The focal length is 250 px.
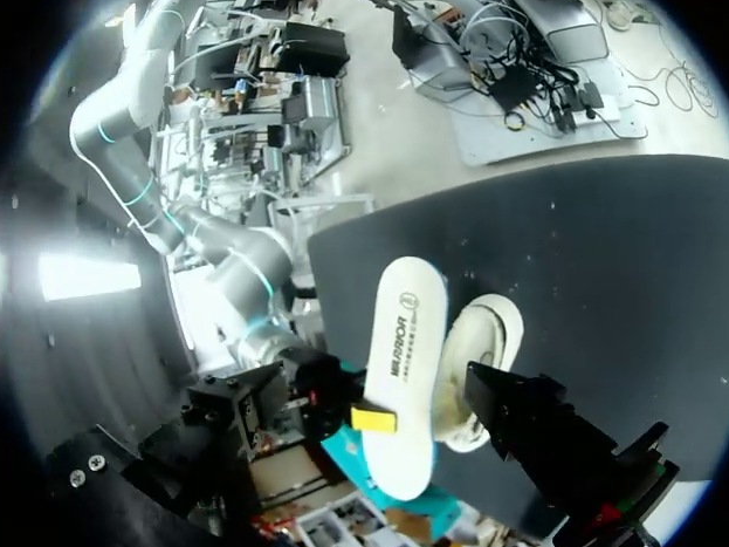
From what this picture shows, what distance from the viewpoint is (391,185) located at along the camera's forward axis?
4.672ft

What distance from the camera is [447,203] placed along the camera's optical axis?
30.0 centimetres

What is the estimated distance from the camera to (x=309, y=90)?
1.511 meters

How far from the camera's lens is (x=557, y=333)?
20.1 centimetres

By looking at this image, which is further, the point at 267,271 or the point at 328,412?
the point at 267,271

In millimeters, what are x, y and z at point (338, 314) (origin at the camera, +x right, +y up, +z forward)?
(-71, -112, 670)

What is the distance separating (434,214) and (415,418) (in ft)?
0.839

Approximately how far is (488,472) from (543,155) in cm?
97.7

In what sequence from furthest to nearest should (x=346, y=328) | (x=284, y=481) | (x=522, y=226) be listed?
(x=284, y=481), (x=346, y=328), (x=522, y=226)

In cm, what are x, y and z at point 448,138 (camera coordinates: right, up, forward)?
(39.1, 64.8, 100.5)

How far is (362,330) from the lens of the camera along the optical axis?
578 mm

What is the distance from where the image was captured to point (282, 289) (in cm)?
129.3

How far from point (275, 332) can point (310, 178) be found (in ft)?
7.257

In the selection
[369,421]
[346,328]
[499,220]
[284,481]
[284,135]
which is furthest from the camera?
[284,481]

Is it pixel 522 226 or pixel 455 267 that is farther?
pixel 455 267

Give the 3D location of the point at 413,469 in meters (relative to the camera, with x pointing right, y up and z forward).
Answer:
(0.042, -0.177, 0.169)

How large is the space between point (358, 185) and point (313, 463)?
11.937 ft

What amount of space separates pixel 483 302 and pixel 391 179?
1.308 metres

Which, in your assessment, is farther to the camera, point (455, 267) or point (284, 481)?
point (284, 481)

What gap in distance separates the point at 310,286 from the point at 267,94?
2.246m

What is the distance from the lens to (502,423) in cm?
6.4

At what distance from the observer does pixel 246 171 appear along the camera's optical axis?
3.322 m

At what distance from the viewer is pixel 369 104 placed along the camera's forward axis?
141.2 cm
